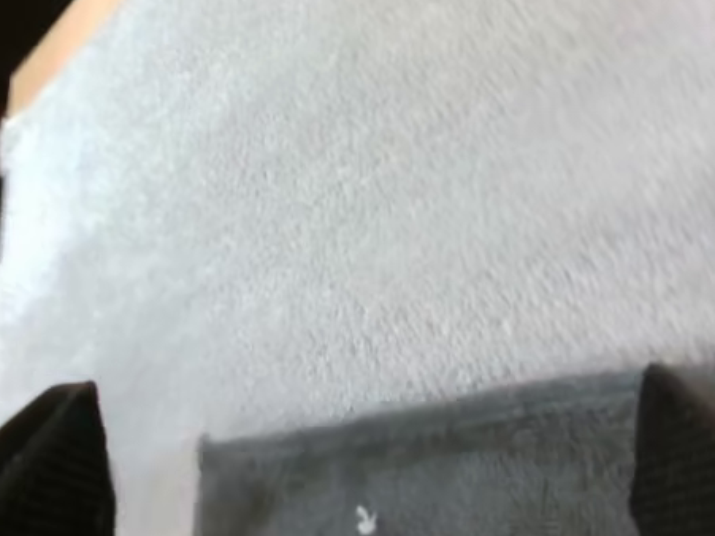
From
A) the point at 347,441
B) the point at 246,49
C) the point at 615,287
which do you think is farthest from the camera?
the point at 246,49

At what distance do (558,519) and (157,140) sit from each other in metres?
0.262

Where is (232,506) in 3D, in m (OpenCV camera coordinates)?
(-0.043, 0.082, 0.333)

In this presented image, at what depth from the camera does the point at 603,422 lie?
0.726 feet

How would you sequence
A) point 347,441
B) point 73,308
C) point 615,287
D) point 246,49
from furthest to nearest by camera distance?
point 73,308
point 246,49
point 347,441
point 615,287

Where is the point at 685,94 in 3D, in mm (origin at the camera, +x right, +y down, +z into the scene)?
(71, -38, 214)

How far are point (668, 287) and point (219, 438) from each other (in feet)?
0.612

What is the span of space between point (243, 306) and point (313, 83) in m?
0.084

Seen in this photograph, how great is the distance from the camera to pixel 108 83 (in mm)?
474

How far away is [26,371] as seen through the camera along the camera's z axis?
20.14 inches

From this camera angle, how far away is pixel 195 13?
407 millimetres

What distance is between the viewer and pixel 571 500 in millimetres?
225

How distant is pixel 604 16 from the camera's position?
234mm

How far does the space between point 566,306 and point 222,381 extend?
15.7cm

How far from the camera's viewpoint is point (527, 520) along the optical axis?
234 mm

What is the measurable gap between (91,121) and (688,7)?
13.47 inches

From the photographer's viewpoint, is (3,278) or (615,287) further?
(3,278)

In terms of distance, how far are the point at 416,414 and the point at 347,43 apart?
0.411 ft

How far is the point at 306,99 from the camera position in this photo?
331 mm

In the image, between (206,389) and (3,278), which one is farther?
(3,278)

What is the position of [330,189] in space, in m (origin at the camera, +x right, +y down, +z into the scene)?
(-0.009, -0.026, 0.313)

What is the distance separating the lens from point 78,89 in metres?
0.505

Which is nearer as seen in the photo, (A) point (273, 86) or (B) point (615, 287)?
(B) point (615, 287)
